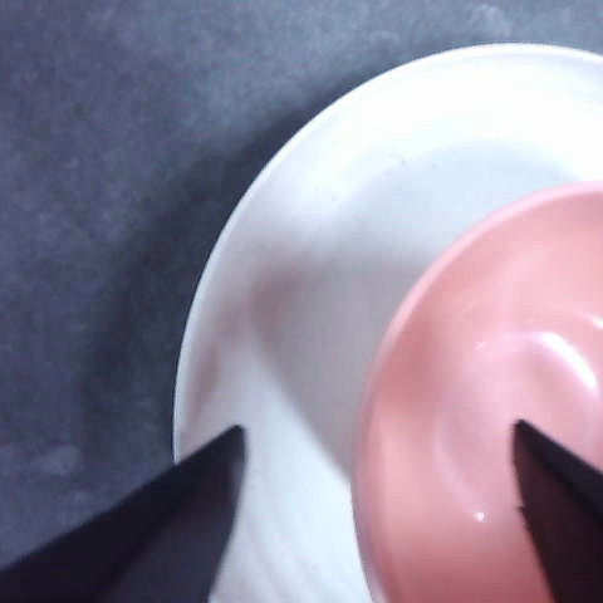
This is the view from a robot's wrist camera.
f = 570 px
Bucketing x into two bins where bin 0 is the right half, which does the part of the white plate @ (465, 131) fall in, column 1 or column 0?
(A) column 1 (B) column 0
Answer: B
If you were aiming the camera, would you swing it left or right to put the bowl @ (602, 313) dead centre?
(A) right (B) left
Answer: A
